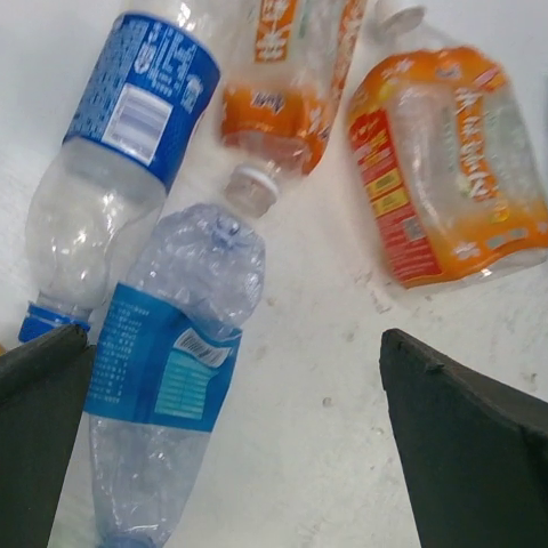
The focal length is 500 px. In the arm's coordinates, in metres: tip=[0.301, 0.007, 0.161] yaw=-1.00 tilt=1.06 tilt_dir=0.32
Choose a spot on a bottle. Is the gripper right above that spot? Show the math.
Bottle: at (105, 183)
Where the gripper would land: (156, 337)
Error right in the picture ≈ -0.028 m
Error up in the picture ≈ 0.073 m
Picture right, in the arm's axes = (cos(yaw), sin(yaw)) = (cos(-1.00), sin(-1.00)) = (0.540, -0.841)
Picture up, in the arm's axes = (-sin(yaw), cos(yaw)) = (0.841, 0.540)
Move = error right · picture right + error up · picture up = -0.028 · (0.540, -0.841) + 0.073 · (0.841, 0.540) = (0.046, 0.063) m
Target = tip + move = (0.301, 0.007) + (0.046, 0.063) = (0.347, 0.070) m
Length of the move = √(0.046² + 0.063²) = 0.078 m
Lined up (within 0.02 m)? 0.078 ≥ 0.02, so no
